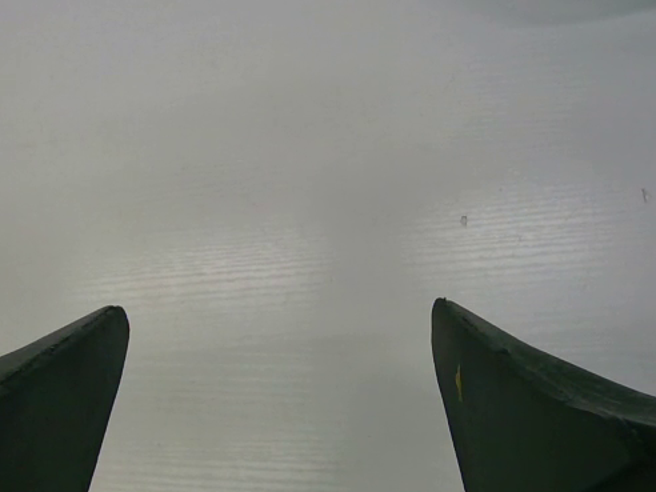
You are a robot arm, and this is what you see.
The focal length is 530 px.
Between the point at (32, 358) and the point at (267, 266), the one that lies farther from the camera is the point at (267, 266).
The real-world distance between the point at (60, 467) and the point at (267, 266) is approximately 204 millimeters.
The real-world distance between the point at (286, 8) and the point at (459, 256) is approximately 183 millimeters.
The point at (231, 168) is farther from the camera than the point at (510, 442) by 217 millimeters.
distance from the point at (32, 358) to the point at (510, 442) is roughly 92 millimeters
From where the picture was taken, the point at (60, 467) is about 103 millimeters away.
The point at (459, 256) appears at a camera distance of 289 millimeters.
